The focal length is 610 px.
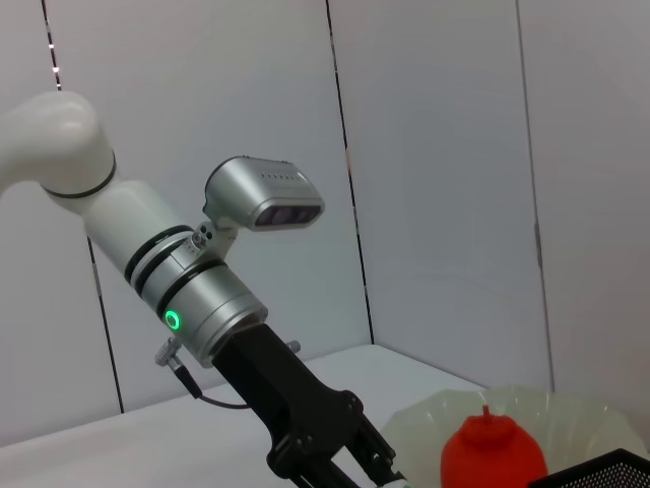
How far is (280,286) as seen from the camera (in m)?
0.960

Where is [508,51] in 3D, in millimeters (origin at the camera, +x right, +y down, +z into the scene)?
(180, -199, 634)

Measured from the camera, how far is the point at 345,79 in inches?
37.53

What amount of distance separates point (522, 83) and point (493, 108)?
5.1cm

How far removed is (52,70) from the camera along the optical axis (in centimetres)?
80.4

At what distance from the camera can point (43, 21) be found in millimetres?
796

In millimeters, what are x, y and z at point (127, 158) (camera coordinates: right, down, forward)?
(-281, -120, 851)

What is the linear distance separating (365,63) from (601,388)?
53.9 cm

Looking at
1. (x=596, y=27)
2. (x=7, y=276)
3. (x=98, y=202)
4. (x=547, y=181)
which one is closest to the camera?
(x=98, y=202)

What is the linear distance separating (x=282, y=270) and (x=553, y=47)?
0.523 meters

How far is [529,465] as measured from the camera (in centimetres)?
49.8

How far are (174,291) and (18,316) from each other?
471 millimetres

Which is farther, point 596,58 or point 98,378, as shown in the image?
point 98,378

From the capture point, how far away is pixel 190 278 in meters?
0.447

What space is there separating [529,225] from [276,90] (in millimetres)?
456

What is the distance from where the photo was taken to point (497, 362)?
2.447ft

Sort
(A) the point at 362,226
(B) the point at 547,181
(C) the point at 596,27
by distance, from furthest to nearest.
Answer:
(A) the point at 362,226
(B) the point at 547,181
(C) the point at 596,27

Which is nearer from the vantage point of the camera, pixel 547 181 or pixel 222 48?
pixel 547 181

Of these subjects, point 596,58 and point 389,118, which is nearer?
point 596,58

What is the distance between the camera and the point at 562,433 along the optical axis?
0.568 meters

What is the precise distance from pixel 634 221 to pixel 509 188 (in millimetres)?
155

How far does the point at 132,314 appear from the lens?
2.857 feet

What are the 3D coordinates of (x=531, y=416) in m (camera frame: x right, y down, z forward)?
(0.192, 0.164, 0.596)
